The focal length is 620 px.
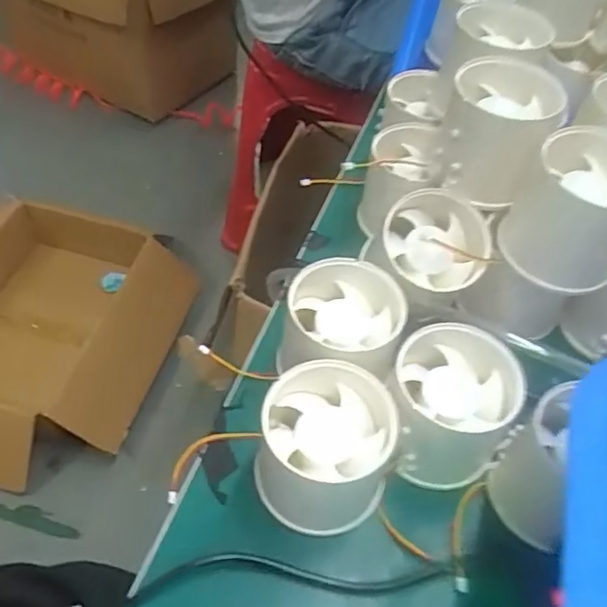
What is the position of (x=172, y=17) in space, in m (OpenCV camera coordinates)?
(-0.294, -0.646, 1.400)

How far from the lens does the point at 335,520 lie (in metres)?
0.259

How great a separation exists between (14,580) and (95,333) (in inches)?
39.88

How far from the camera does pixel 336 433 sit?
0.247 m

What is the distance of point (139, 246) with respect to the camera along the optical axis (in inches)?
47.88

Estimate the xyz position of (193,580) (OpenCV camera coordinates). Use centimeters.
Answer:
(-4.3, 10.8, 24.3)

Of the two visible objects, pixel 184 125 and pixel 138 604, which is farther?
pixel 184 125

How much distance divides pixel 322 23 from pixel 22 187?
4.006 feet

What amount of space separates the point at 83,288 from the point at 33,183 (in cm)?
62.6

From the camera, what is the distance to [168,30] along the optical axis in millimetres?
1438

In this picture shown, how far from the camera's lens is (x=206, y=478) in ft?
0.888

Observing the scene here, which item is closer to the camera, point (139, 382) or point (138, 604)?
point (138, 604)

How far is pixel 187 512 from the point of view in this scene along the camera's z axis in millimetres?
261

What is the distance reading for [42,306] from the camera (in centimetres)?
136.2

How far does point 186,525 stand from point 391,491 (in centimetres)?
8.8

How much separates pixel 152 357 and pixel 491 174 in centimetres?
119.3

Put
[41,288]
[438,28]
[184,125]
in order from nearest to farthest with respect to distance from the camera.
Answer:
1. [438,28]
2. [41,288]
3. [184,125]

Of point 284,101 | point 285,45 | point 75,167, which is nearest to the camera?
point 285,45

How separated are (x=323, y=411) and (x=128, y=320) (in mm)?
1166

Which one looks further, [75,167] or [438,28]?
[75,167]

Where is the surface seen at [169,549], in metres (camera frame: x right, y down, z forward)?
(-0.054, 0.099, 0.250)

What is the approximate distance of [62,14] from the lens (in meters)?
1.437

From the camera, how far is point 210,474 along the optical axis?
271 mm
